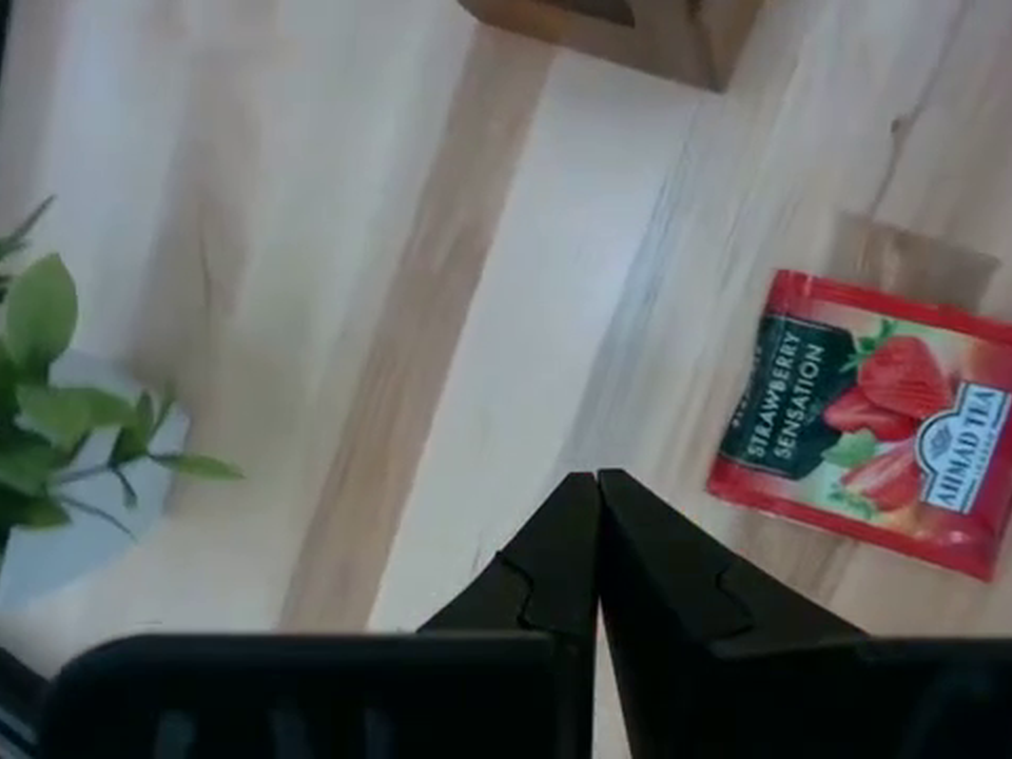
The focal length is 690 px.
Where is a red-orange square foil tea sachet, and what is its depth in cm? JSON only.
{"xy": [901, 397], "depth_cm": 17.5}
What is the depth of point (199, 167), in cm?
24.5
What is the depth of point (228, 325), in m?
0.249
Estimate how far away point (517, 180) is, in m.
0.207
